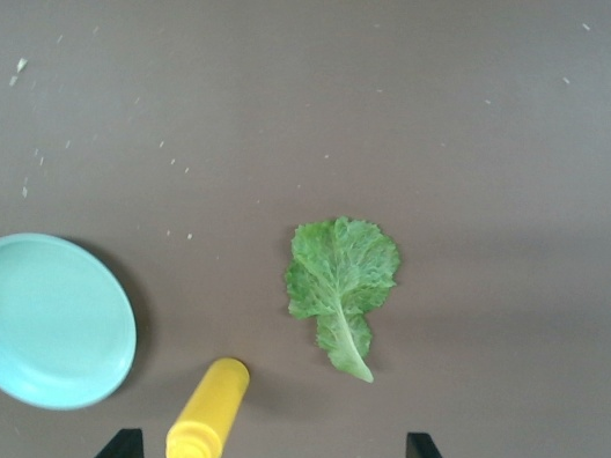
Query: Is the mint-green plate at column 46, row 326 to the right of the fingers? Reply YES or NO.
Result: NO.
Query: For the lettuce leaf at column 345, row 263 to end up at the mint-green plate at column 46, row 326, does it shift right or left?
Result: Left.
Query: With respect to the yellow squeeze bottle at column 198, row 433, is the mint-green plate at column 46, row 326 on the right or the left as seen in the photo?
Result: Left.
